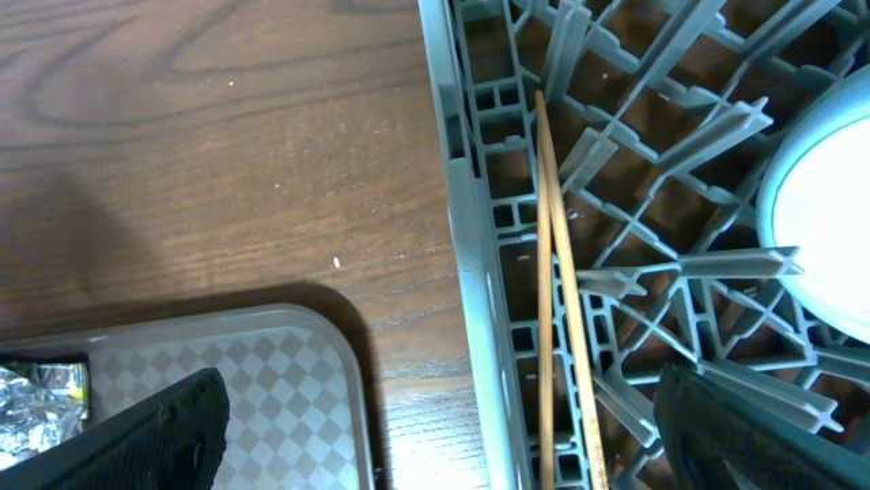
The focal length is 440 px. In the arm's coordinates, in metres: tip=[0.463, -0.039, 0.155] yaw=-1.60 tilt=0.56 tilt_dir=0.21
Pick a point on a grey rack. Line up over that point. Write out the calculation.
Grey rack: at (689, 301)
Going straight down, the gripper lands at: (473, 336)
Error right in the image ≈ 0.111 m
Error up in the image ≈ 0.021 m
Image right, in the arm's axes = (cos(yaw), sin(yaw)) = (cos(-1.60), sin(-1.60)) = (-0.029, -1.000)
Image up, in the arm's axes = (-sin(yaw), cos(yaw)) = (1.000, -0.029)
Move = error right × image right + error up × image up = 0.111 × (-0.029, -1.000) + 0.021 × (1.000, -0.029) = (0.018, -0.112) m
Goal = tip + move = (0.463, -0.039) + (0.018, -0.112) = (0.481, -0.151) m
Length of the move = √(0.018² + (-0.112)²) = 0.113 m
Lined up to begin with (within 0.02 m)? 0.113 ≥ 0.02, so no
